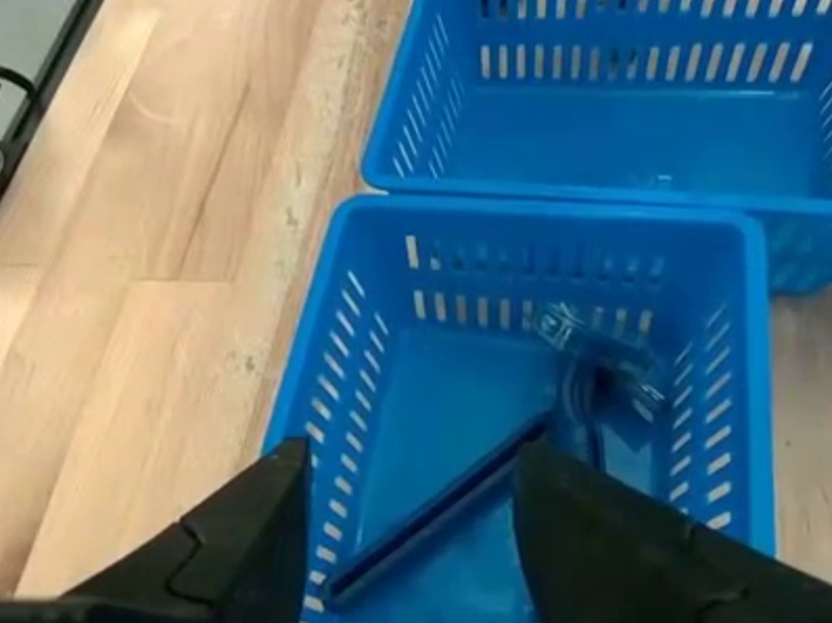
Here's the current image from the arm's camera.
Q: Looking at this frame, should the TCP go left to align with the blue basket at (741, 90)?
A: No
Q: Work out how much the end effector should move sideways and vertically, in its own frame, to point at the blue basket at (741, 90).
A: Right by 13.8 cm, then up by 5.8 cm
